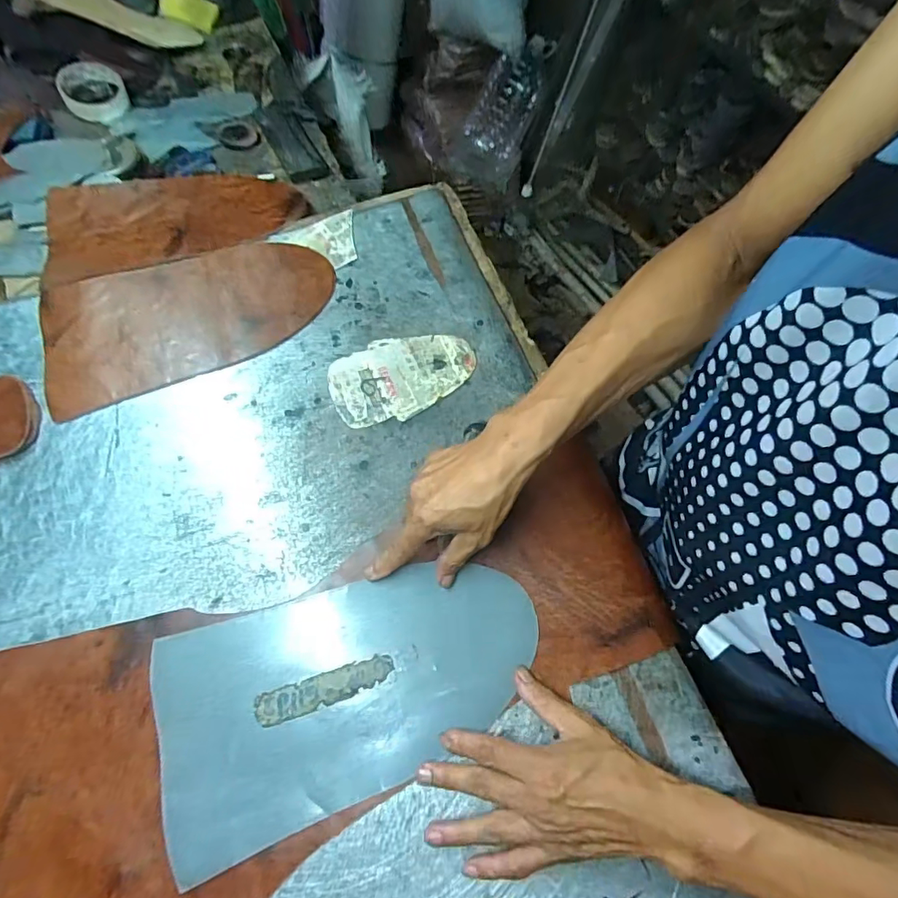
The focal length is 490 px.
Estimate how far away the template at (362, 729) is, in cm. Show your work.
Opposite edges: (160, 763), (535, 656)
Real size: about 31.5 cm
Size in pixels = sqrt((535 - 160)^2 + (763 - 656)^2) = 390 px
Distance from the camera = focal length * real size / size in pixels = 490 * 31.5 / 390 = 39.6 cm
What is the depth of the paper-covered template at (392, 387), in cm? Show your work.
Opposite edges: (327, 387), (476, 363)
Real size: about 15.9 cm
Size in pixels = sqrt((476 - 327)^2 + (387 - 363)^2) = 151 px
Distance from the camera = focal length * real size / size in pixels = 490 * 15.9 / 151 = 51.6 cm
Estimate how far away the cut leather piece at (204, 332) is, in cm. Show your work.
Opposite edges: (43, 359), (335, 275)
Real size: about 33.4 cm
Size in pixels = sqrt((335 - 43)^2 + (359 - 275)^2) = 304 px
Distance from the camera = focal length * real size / size in pixels = 490 * 33.4 / 304 = 53.8 cm
